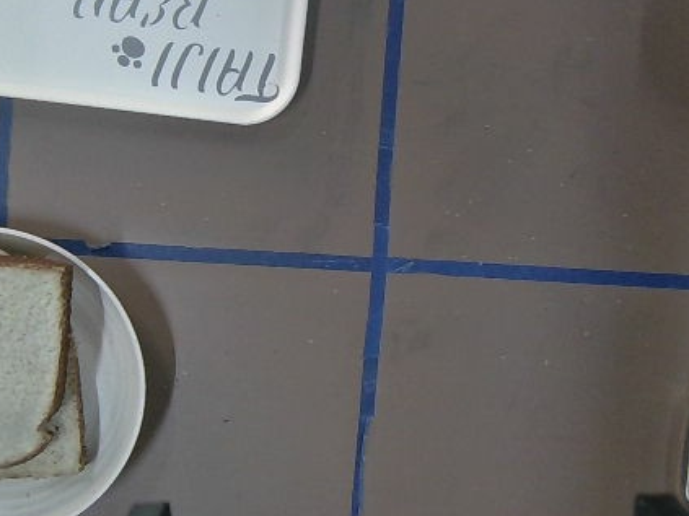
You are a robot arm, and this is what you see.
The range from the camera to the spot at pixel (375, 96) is 48.5 cm.
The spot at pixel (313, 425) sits 50.5 cm from the camera.
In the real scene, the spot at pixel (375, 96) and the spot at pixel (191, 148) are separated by 12.3 cm, point to point.
